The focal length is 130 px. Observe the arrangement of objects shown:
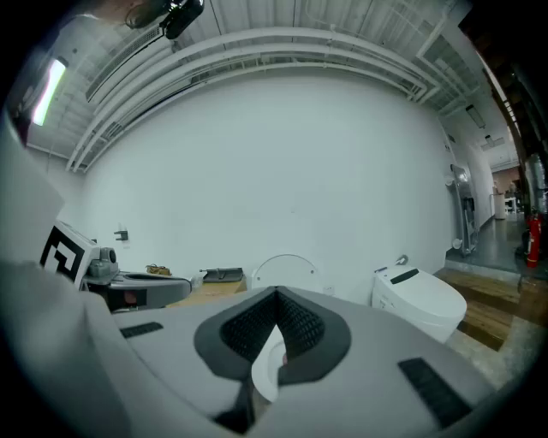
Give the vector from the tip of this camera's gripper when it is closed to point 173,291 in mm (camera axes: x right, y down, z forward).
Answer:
(-127, 39, 24)

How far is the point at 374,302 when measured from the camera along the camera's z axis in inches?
28.41

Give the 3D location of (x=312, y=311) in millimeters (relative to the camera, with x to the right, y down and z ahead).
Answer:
(21, 54, 66)

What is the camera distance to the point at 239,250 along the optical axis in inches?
33.59

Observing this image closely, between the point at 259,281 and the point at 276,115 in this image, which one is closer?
the point at 259,281

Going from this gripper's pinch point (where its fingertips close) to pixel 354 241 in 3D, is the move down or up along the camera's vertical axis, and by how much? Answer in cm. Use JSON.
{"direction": "down", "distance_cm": 9.5}

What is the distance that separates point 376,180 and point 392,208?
0.886 feet

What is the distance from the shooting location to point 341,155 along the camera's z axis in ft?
2.829

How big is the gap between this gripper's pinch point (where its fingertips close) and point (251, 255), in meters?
0.783

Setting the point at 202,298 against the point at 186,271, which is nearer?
the point at 202,298

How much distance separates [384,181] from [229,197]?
48.00 inches

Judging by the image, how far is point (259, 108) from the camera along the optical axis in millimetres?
879

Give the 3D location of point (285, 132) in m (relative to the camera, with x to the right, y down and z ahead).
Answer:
(0.073, -0.681, 0.872)

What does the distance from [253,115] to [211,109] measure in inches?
16.75

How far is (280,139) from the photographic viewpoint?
871 millimetres

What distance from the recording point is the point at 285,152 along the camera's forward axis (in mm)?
868

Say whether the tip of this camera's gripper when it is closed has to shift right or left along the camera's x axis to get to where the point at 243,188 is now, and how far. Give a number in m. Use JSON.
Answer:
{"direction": "left", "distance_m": 0.216}

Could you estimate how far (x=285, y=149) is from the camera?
0.869 m

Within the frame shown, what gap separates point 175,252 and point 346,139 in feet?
5.376

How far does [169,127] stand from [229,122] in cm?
65.6

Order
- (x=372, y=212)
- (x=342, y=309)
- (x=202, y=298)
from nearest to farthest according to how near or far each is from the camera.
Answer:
(x=342, y=309)
(x=202, y=298)
(x=372, y=212)

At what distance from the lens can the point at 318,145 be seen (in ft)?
2.843

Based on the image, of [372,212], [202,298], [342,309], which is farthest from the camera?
[372,212]

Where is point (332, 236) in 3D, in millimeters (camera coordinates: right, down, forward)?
(391, 106, 847)

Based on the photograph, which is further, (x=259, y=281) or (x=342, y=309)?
(x=259, y=281)

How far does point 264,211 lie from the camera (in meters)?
0.858

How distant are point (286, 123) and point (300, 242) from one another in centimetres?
91.6
